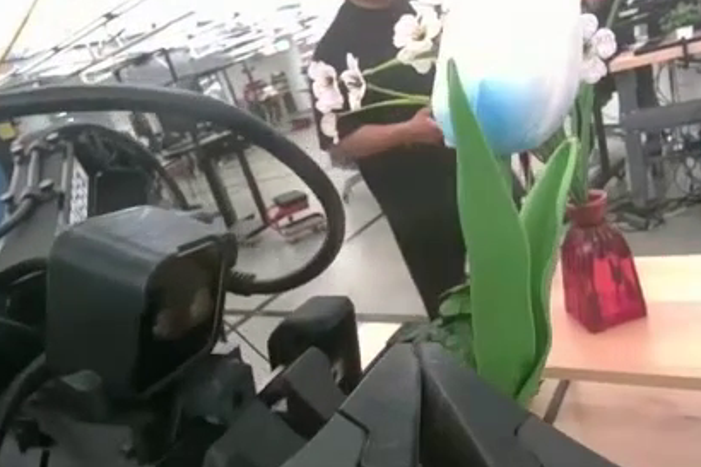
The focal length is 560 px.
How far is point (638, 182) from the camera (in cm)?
306.9
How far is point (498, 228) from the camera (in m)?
0.120
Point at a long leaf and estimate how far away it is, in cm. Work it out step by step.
Position in the image: (503, 322)
Edge pixels: (464, 231), (521, 225)
Span in pixels = sqrt((521 - 464)**2 + (231 - 225)**2) = 57 px
Real span ~ 1.2 cm
Distance = focal length * real span / span in pixels = 560 * 1.2 / 57 = 11.8 cm
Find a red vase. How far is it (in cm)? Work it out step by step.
Position in the image: (602, 289)
Edge pixels: (579, 206), (611, 325)
Span in pixels = sqrt((611 - 579)**2 + (325 - 206)**2) = 123 px
Real span ~ 10.5 cm
Distance = focal length * real span / span in pixels = 560 * 10.5 / 123 = 47.8 cm
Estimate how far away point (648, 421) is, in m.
0.555
